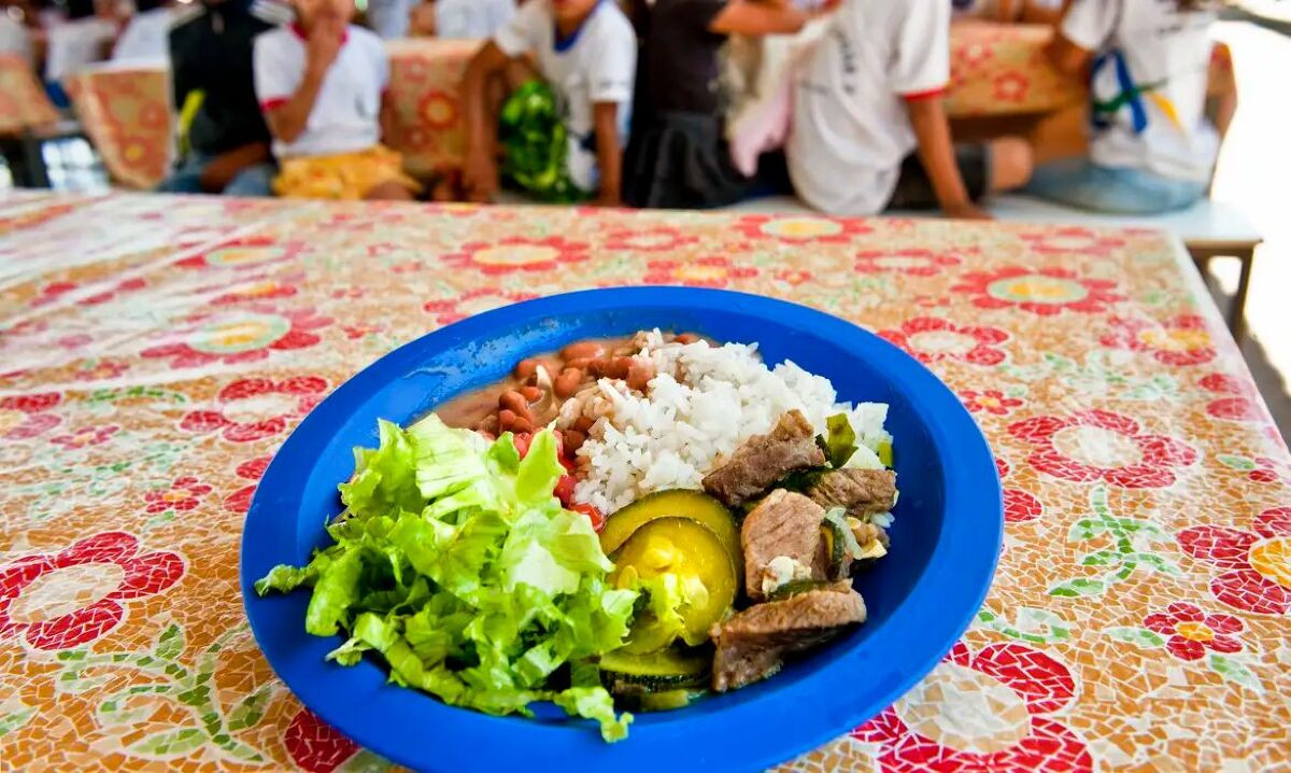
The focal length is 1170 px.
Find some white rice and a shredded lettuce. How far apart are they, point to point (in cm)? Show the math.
White rice: at (698, 418), depth: about 38.9 cm
Shredded lettuce: at (467, 575), depth: about 29.0 cm
Difference in the image plane: about 7.2 cm
Depth difference = 38.9 - 29.0 = 9.9 cm
Distance = sqrt(difference in the image plane^2 + depth difference^2) = sqrt(7.2^2 + 9.9^2) = 12.2 cm
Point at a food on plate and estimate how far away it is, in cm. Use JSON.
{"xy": [664, 548], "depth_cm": 31.0}
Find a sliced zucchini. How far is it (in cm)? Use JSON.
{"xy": [672, 510], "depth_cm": 32.7}
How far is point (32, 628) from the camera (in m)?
0.353
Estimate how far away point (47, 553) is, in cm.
38.9
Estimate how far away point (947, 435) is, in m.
0.356
